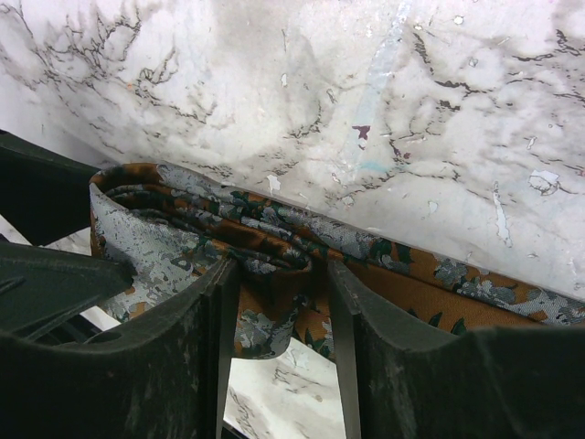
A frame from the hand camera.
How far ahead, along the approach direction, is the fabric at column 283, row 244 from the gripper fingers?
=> The fabric at column 283, row 244: 1.1 cm.
